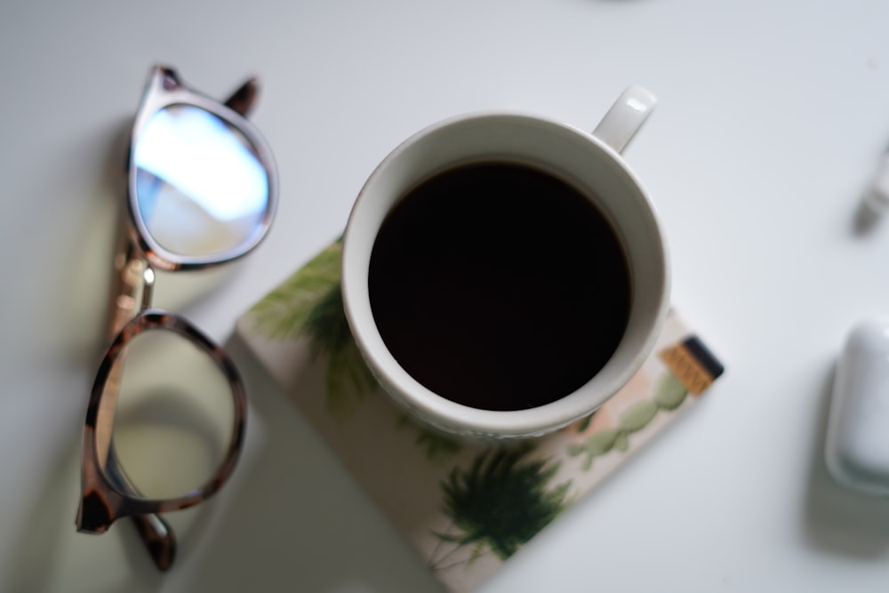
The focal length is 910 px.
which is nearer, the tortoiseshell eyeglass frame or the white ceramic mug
The white ceramic mug.
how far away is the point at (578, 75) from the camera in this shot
~293 millimetres.
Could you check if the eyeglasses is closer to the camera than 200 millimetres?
No.
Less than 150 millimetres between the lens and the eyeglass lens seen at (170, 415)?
No.
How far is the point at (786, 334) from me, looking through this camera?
~284 millimetres.
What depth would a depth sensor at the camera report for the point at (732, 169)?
~290 millimetres.
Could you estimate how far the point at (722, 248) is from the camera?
~287 millimetres.
